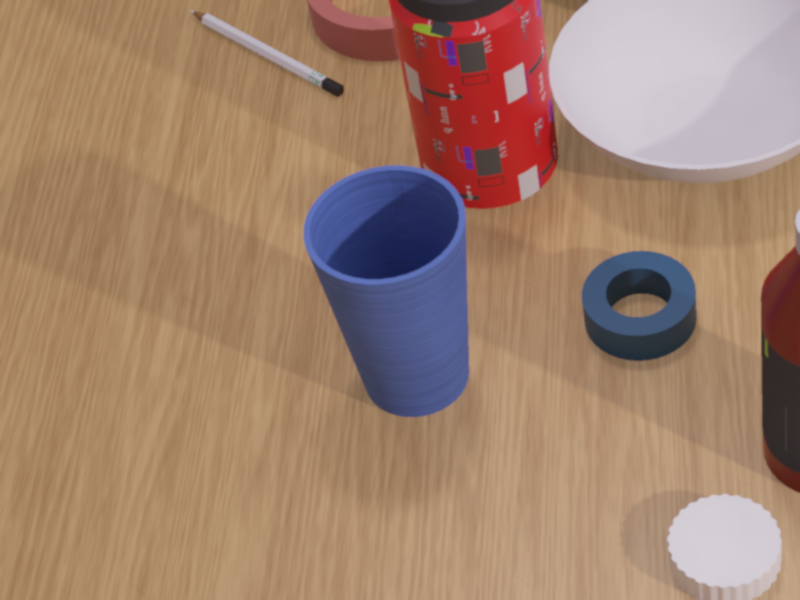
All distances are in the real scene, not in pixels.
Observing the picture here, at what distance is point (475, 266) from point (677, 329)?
4.72 inches

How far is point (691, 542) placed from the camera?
875mm

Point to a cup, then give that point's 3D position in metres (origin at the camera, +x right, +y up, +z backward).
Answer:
(406,312), at (0.003, -0.006, -0.893)

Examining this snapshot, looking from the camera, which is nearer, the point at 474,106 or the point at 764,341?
the point at 764,341

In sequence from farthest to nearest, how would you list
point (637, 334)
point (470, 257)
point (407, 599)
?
1. point (470, 257)
2. point (637, 334)
3. point (407, 599)

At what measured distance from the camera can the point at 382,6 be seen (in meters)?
1.17

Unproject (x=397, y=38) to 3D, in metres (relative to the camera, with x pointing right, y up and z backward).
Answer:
(-0.001, 0.130, -0.987)

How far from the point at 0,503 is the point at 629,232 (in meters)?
0.34

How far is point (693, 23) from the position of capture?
109.6cm

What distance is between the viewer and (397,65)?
1.14m

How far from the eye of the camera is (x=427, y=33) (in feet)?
3.14

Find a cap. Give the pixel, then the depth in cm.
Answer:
(724, 548), 87.0 cm

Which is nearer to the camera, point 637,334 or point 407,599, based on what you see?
point 407,599

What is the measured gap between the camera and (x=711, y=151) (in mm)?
1048

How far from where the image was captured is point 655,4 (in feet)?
3.59

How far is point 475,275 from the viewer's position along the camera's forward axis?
101.9 cm

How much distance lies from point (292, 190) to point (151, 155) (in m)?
0.09

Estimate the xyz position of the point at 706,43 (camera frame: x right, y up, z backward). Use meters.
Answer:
(0.169, 0.142, -1.095)

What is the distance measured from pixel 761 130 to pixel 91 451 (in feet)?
1.28
